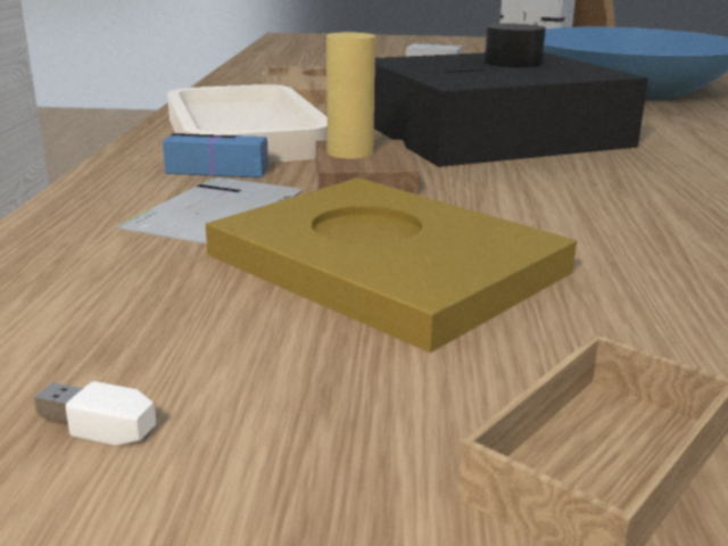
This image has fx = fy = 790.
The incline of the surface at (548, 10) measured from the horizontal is 90 deg.
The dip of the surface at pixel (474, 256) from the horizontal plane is 0 deg.
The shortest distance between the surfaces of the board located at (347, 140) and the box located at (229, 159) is 0.027 metres.
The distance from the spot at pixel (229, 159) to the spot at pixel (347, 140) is 0.066 metres.
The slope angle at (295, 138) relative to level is 90 deg.
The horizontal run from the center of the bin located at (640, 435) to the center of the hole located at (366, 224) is 0.153 metres.
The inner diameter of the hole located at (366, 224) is 0.046 metres.
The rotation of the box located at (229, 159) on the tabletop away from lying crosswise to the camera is 6 deg.
